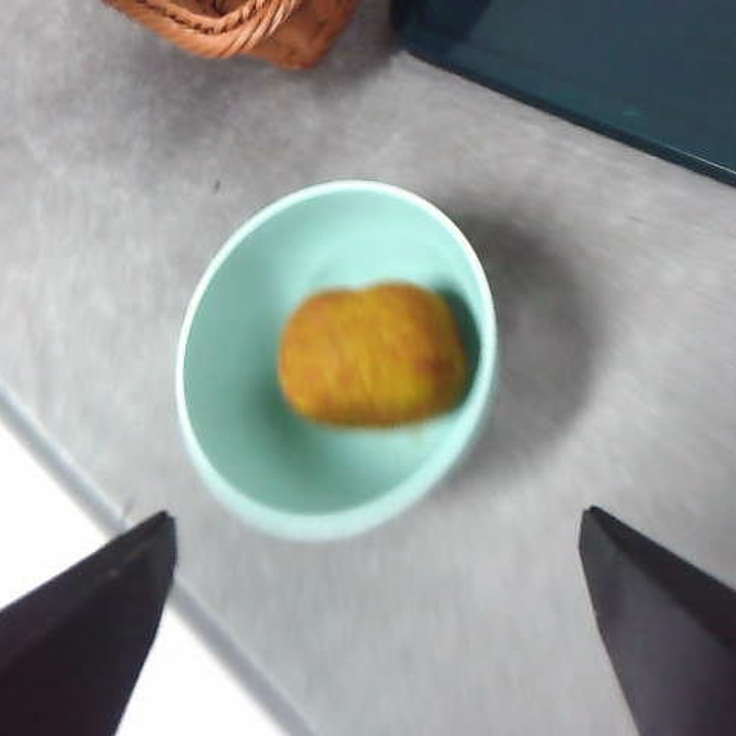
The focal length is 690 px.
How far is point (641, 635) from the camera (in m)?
0.10
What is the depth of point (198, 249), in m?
0.34
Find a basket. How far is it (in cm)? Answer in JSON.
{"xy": [292, 34], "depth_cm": 30.0}
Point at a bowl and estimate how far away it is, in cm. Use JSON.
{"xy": [305, 482], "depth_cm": 25.9}
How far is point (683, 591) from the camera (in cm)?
9.0
